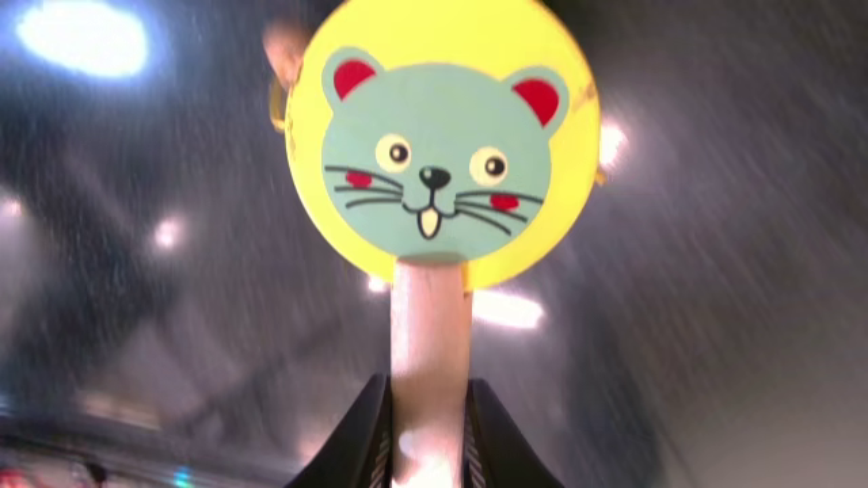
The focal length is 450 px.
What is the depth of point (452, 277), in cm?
8.1
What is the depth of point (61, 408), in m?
0.268
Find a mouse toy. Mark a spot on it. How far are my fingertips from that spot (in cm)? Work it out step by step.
Where the fingertips would meet: pixel (433, 384), depth ≈ 9.9 cm
Mouse toy: pixel (441, 143), depth ≈ 7.4 cm
Ahead = object depth - fingertip depth = 7.4 - 9.9 = -2.5 cm
Right of the fingertips ≈ 0.1 cm
Down from the fingertips ≈ -4.8 cm
Distance = √(ahead² + right² + down²) = √((-2.5)² + 0.1² + (-4.8)²) = 5.4 cm
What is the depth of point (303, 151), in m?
0.078
